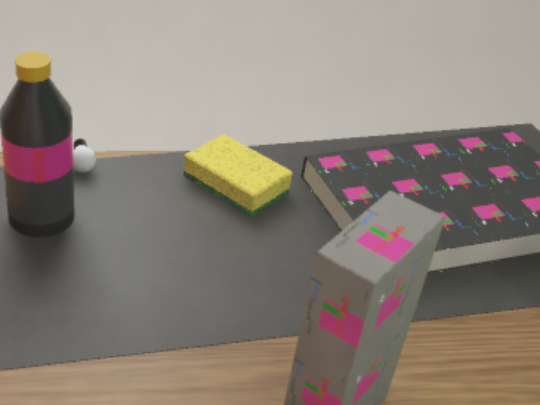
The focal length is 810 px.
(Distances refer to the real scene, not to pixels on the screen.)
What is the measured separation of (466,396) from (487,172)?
0.28 m

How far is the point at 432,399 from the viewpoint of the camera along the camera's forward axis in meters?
0.65

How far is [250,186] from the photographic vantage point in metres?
0.79

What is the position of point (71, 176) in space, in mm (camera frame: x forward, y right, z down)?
(725, -181, -24)

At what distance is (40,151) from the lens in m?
0.68

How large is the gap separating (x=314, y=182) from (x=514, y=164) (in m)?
0.20

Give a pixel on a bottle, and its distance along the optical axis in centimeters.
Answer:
[37, 151], 67.6 centimeters

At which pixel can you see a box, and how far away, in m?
(360, 314), 0.493 m

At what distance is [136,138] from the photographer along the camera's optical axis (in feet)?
8.10

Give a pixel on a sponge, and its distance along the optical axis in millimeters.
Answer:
(237, 175), 804 millimeters

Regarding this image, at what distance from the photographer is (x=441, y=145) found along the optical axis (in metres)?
0.89

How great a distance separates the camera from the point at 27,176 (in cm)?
69.1

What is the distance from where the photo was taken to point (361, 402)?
0.58 meters

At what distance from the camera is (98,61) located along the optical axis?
283.0 centimetres

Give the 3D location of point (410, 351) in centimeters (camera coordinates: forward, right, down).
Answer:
(68.9, 11.1, 12.0)
